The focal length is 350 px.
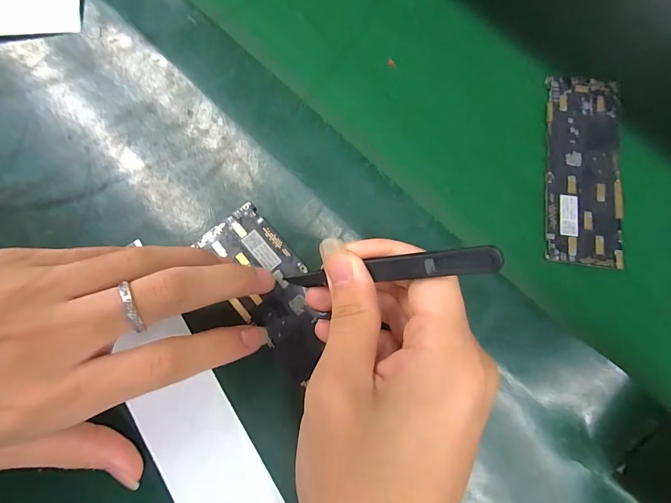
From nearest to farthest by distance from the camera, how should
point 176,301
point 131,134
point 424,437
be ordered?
1. point 424,437
2. point 176,301
3. point 131,134

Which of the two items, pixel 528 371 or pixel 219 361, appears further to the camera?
pixel 528 371

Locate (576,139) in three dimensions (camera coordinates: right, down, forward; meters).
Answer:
(0.152, -0.070, 0.223)

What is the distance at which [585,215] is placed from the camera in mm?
212

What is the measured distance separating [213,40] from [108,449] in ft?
0.80

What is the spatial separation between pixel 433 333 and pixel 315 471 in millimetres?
65

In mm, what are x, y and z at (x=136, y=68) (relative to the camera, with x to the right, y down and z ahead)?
(-135, -124, 241)

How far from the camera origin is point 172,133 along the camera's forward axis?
10.54 inches

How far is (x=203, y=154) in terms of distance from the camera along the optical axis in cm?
27.3

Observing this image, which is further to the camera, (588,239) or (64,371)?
(588,239)

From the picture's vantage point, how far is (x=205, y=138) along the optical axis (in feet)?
0.87

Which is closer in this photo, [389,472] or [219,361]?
[389,472]

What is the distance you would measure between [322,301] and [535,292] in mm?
119

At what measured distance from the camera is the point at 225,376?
0.19 metres

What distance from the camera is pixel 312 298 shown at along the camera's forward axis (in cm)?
18.7

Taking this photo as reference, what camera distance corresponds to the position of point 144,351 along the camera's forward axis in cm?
14.6

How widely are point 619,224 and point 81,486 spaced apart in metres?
0.33

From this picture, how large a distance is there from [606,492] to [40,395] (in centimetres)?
25.7

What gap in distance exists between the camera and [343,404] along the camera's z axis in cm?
12.8

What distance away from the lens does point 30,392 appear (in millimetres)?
128

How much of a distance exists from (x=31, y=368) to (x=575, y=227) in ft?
0.90

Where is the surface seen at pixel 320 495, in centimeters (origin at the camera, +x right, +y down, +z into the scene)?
(-0.5, 8.5, 12.4)

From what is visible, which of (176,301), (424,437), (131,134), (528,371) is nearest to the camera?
(424,437)
